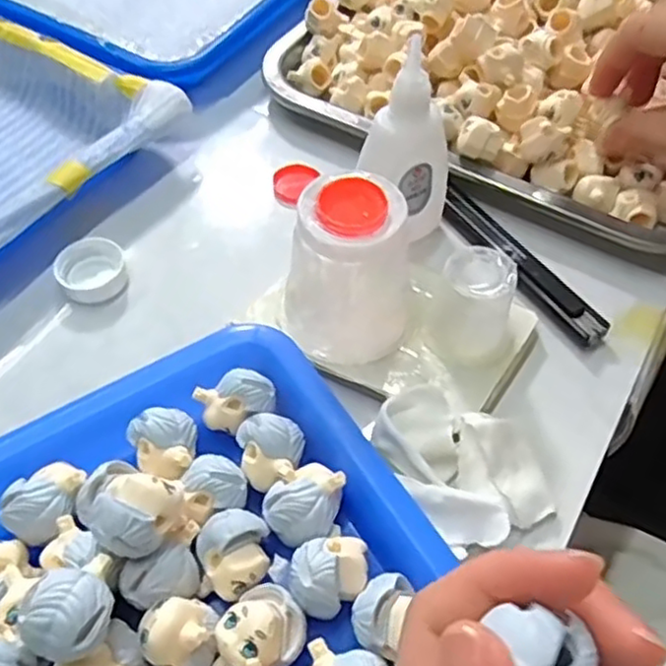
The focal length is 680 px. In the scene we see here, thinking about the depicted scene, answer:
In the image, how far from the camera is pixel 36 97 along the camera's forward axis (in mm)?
376

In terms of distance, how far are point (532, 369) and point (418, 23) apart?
0.21 metres

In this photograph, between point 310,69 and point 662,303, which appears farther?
point 310,69

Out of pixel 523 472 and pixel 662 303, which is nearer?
pixel 523 472

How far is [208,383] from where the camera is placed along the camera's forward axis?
259 millimetres

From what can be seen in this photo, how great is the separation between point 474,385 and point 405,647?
0.13 metres

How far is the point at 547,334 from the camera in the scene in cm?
29.5

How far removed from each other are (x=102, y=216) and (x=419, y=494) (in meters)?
0.21

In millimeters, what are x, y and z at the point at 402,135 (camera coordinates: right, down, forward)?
(29, -82, 282)

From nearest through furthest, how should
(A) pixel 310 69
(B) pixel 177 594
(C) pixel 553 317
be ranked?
(B) pixel 177 594 < (C) pixel 553 317 < (A) pixel 310 69

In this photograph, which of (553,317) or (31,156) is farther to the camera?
(31,156)

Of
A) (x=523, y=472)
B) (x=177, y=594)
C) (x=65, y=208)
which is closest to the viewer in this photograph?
(x=177, y=594)

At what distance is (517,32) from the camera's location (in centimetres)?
36.0

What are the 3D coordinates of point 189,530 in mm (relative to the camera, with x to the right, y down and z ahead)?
(-47, 65, 225)

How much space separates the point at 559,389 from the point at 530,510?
0.198 ft

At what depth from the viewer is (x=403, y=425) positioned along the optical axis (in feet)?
0.84

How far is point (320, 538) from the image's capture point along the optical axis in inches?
8.80

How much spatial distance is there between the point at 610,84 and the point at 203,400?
9.46 inches

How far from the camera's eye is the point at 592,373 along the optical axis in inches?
11.25

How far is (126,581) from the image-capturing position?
0.21 m

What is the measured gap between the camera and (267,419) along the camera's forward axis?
0.24 metres

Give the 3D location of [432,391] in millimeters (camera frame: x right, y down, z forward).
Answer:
(38, 22, 260)

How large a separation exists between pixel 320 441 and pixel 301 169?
165 mm
